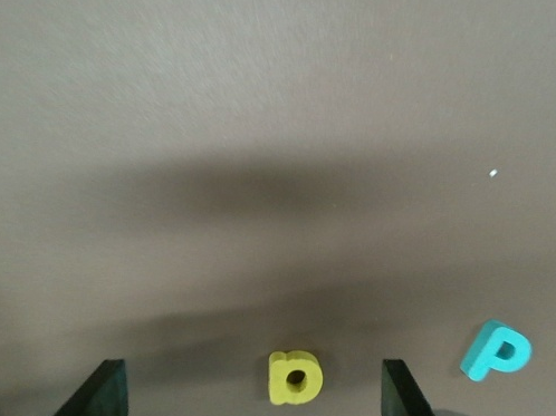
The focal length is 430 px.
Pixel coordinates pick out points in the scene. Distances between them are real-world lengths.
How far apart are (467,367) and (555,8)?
6.69 inches

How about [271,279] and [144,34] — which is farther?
[271,279]

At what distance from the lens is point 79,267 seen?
0.188 m

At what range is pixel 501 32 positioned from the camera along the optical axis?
0.184 m

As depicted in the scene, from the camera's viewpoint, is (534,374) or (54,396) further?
(534,374)

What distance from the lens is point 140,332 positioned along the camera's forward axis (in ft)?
0.645

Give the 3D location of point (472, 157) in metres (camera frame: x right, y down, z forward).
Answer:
(0.088, -0.023, 0.194)

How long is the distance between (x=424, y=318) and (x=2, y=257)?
0.193 m

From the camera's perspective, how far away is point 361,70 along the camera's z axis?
0.182 m

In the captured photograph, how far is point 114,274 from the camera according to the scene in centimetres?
19.0

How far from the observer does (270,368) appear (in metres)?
0.201

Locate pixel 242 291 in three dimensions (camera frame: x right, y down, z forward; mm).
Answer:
(-16, 38, 197)

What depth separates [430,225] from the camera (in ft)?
0.653

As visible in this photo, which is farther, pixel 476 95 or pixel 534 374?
pixel 534 374

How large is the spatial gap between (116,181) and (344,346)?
0.423ft

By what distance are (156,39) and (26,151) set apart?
0.070 metres

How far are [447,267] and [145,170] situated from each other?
144 mm

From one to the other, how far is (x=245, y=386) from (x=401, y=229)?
105mm

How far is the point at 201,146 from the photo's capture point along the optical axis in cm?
18.3

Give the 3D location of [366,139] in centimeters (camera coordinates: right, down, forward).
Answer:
(3.9, -3.0, 18.8)

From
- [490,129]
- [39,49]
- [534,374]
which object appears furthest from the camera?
[534,374]

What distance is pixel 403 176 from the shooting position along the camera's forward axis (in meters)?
0.193

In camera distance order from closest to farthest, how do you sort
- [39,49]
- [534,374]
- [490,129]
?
[39,49], [490,129], [534,374]
